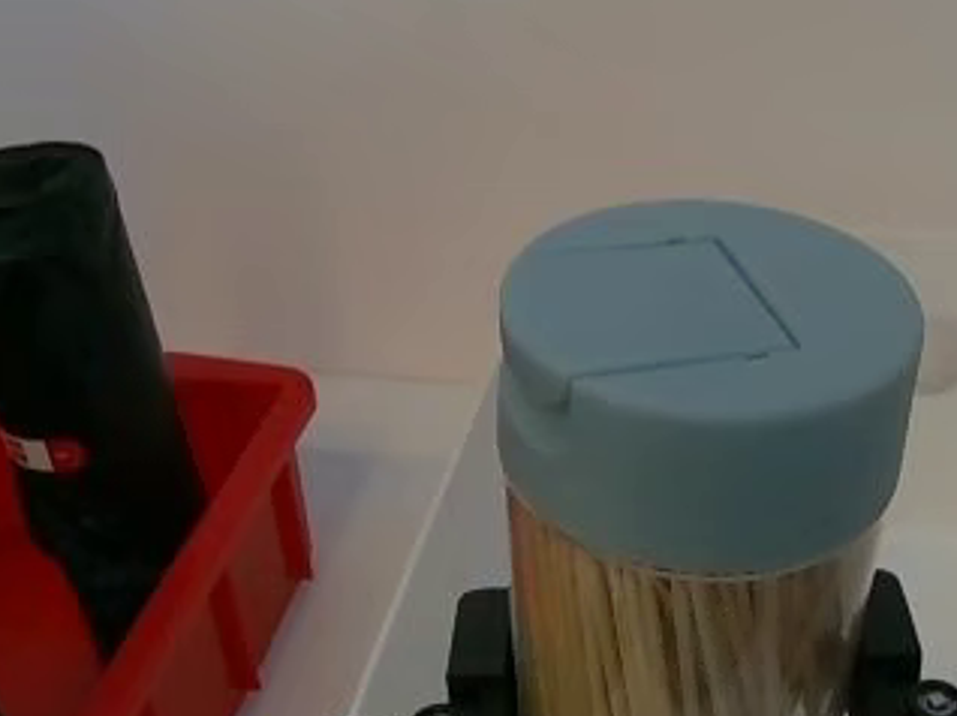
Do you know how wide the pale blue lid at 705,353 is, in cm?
4.2cm
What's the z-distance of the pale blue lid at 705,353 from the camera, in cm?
11.8cm
